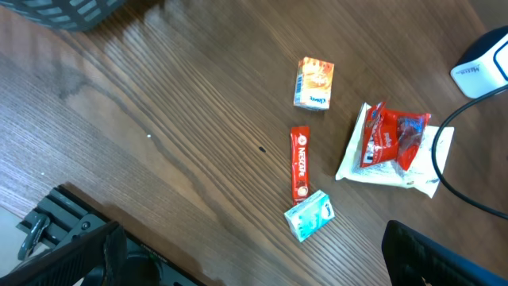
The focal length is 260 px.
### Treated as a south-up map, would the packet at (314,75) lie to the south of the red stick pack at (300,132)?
yes

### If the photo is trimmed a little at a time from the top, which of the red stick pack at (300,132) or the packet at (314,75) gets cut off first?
the packet

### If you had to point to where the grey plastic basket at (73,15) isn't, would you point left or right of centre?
right

